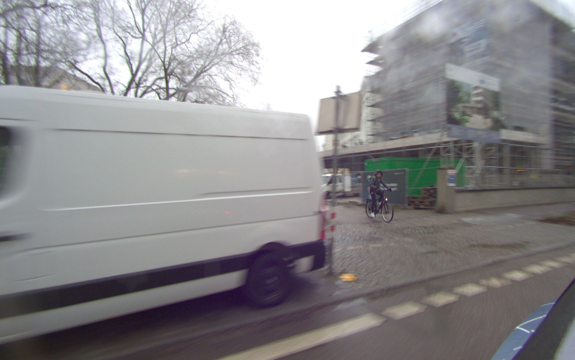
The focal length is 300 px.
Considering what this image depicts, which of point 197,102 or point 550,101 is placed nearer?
point 197,102

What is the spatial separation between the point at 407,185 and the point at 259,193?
13407 millimetres

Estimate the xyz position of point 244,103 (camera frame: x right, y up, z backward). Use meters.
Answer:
(-0.55, 0.94, -3.85)

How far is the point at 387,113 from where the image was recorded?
40.4 metres

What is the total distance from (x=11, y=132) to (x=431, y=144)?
3582cm

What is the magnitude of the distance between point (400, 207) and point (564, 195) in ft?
39.7

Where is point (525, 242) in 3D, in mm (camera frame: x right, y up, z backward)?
(6130, -1550, -7968)

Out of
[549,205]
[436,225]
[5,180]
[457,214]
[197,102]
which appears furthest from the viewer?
[549,205]

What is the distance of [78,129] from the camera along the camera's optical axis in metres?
2.79

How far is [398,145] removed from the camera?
3438cm

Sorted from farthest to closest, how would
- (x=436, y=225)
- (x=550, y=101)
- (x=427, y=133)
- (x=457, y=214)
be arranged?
1. (x=550, y=101)
2. (x=427, y=133)
3. (x=457, y=214)
4. (x=436, y=225)

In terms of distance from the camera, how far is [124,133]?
9.84 feet

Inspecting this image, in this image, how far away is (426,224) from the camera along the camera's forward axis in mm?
10343

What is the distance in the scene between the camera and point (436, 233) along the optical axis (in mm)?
9016

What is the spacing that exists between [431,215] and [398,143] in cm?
2356

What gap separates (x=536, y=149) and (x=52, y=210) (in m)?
41.5

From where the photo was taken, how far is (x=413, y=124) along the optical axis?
37.0 metres

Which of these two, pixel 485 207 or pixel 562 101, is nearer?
pixel 485 207

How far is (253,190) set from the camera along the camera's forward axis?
3.69 meters

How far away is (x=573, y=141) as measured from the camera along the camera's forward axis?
40.1 metres

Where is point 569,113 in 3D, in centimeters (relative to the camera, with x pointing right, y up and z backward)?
(3739, 851, -4103)

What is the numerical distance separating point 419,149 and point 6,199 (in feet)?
132

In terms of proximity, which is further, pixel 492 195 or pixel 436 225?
pixel 492 195
